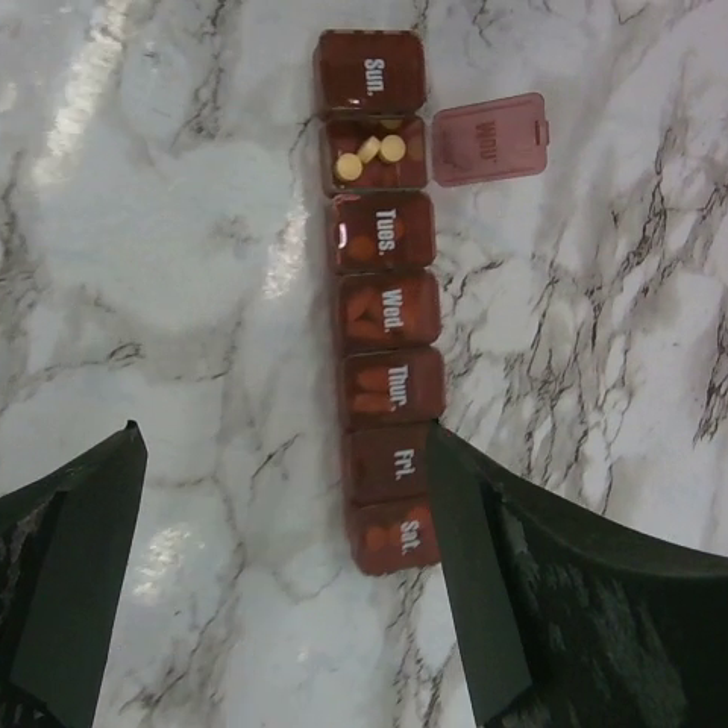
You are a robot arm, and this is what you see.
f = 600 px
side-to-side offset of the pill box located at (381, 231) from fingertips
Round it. right by 3 cm
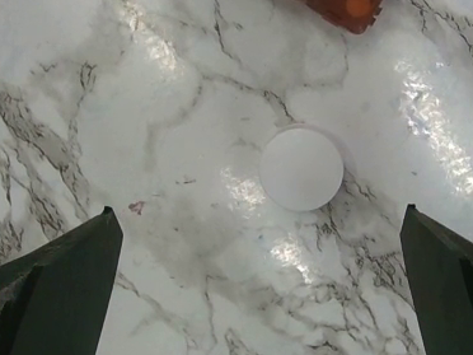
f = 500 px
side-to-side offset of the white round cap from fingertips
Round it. right by 2 cm
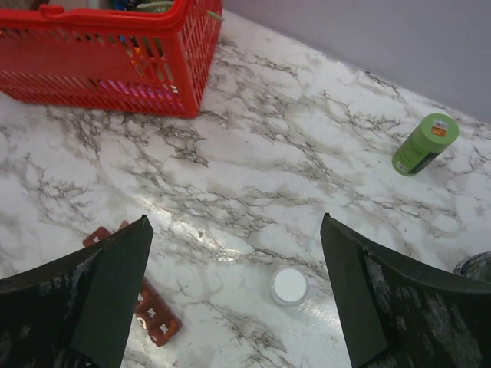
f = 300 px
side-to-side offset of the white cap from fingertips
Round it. right by 6 cm
